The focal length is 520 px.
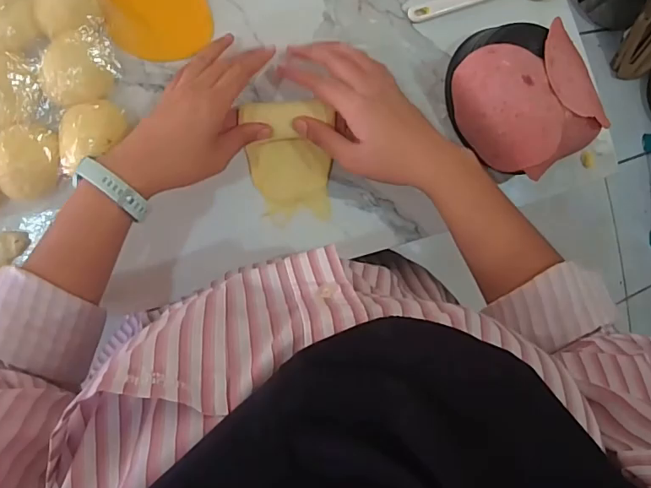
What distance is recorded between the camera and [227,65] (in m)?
0.390

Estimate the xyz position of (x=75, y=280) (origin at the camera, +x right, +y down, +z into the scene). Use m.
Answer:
(-0.168, 0.029, 0.325)

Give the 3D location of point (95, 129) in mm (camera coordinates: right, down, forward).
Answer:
(-185, -89, 384)

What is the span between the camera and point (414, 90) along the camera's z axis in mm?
458

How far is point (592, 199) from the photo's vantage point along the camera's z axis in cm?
139.5

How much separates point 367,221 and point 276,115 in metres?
0.120

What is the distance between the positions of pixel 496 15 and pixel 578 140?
14.9cm

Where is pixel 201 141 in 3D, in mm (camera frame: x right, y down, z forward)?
(-89, -73, 364)

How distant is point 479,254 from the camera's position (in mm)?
394

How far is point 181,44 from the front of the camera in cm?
42.4

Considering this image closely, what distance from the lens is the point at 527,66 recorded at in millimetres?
393

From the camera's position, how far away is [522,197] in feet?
4.525

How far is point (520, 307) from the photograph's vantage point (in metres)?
0.370

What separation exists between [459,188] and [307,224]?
136 millimetres

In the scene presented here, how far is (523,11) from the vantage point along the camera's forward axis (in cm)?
45.9
